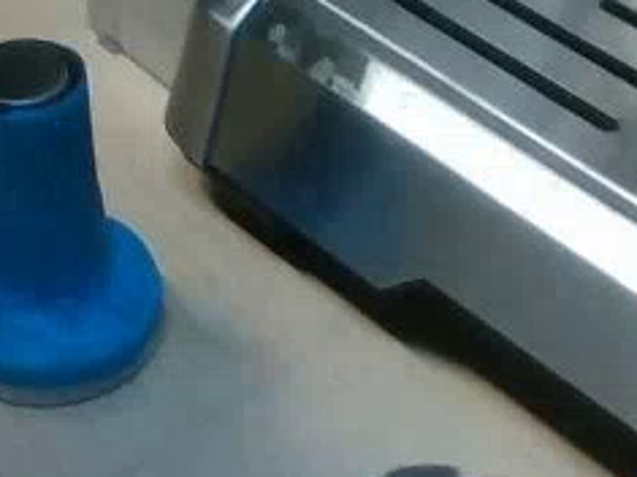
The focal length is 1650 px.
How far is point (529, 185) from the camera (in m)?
0.32
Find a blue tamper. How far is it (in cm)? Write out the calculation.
Location: (47, 296)
Edges: (47, 42), (47, 402)
Apparent span = 402 - 42 = 360 px
Actual span ≈ 7.7 cm
Depth = focal length * actual span / apparent span = 1650 * 7.7 / 360 = 35.3 cm
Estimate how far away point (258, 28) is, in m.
0.36
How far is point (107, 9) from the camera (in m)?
0.43
